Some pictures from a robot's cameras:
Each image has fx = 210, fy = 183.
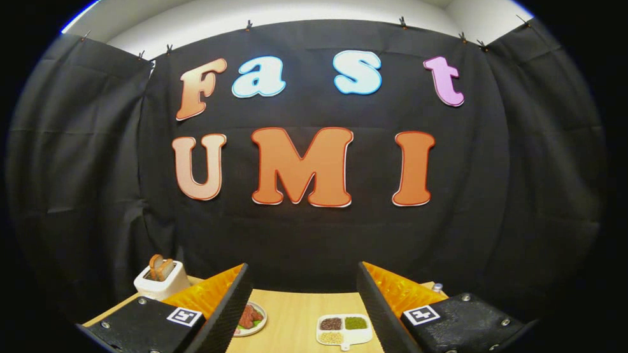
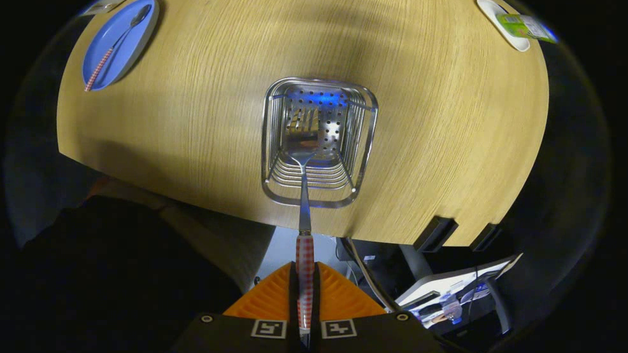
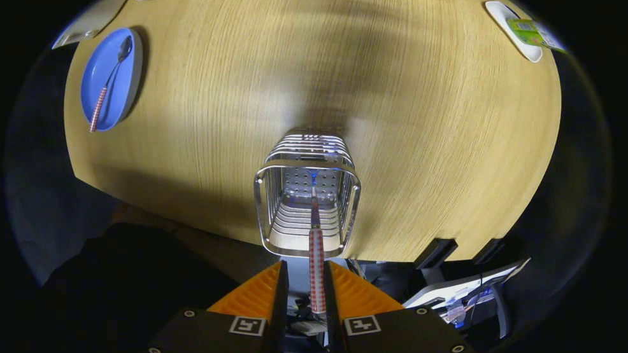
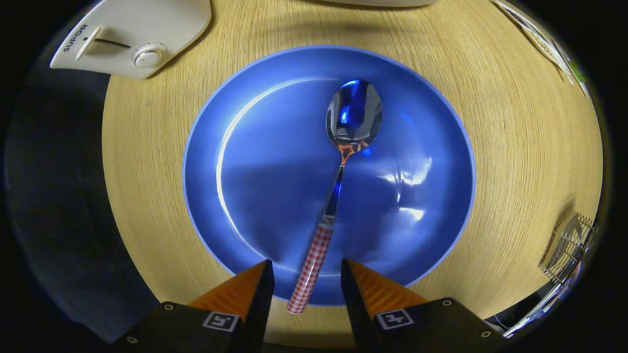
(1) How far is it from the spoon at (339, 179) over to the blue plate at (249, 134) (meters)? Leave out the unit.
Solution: 0.076
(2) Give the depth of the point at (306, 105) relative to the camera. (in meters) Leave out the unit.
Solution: 0.140
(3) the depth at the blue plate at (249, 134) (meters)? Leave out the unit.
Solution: 0.148
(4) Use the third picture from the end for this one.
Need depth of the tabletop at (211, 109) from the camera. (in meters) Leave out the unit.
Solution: 0.212
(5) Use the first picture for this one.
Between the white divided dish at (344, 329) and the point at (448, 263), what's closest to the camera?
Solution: white divided dish at (344, 329)
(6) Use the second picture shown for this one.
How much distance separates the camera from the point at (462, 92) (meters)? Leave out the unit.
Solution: 0.197
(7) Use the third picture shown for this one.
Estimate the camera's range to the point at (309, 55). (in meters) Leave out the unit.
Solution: 0.176
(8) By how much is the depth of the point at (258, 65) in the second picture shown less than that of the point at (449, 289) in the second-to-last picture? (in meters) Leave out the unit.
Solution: 0.195
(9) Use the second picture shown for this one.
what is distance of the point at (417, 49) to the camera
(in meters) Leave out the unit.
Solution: 0.176
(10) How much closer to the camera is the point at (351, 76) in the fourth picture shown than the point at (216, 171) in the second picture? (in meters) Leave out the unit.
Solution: 0.124
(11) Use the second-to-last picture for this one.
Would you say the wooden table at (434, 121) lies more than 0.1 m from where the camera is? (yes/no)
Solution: yes
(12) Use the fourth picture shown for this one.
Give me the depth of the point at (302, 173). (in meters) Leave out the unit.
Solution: 0.149
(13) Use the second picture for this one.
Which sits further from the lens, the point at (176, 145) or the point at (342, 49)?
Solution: point at (176, 145)
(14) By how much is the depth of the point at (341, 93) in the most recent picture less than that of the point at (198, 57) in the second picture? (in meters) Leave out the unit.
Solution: 0.051
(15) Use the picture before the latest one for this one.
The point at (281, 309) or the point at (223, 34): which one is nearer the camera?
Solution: point at (281, 309)
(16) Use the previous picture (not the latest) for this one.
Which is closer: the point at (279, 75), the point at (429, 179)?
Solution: point at (279, 75)
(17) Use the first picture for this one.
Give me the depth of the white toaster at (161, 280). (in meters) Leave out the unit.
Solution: 0.430
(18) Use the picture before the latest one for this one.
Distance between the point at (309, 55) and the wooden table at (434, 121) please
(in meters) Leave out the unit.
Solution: 0.157
